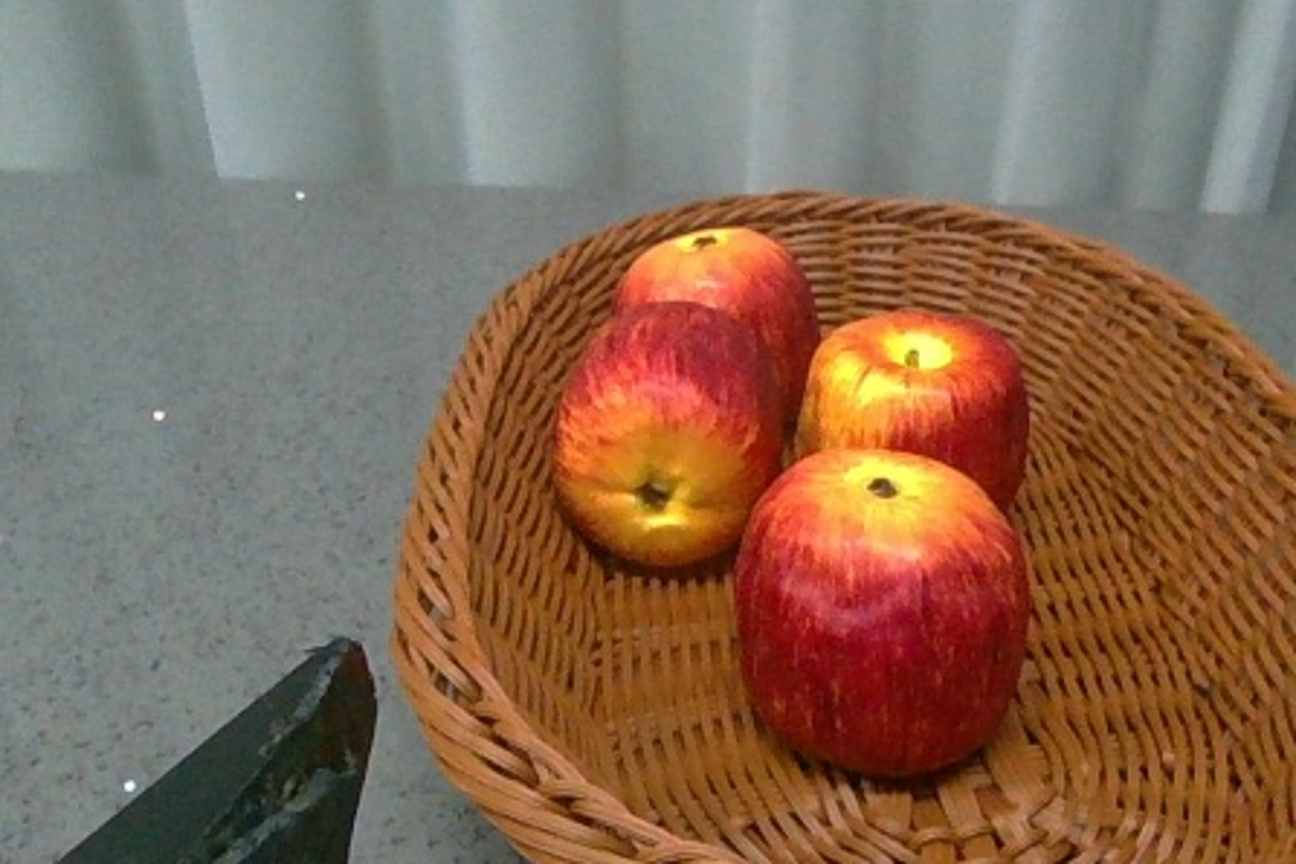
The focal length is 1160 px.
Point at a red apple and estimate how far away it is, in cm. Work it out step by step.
Position in the image: (882, 572)
Opposite edges: (881, 453), (881, 775)
Span in the image = 775 - 453 = 322 px
Real span ~ 7.2 cm
Distance = focal length * real span / span in the image = 1160 * 7.2 / 322 = 25.9 cm
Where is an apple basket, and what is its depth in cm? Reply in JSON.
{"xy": [1137, 853], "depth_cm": 24.7}
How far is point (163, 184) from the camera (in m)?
0.666
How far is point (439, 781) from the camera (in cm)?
27.5
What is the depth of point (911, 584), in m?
0.243
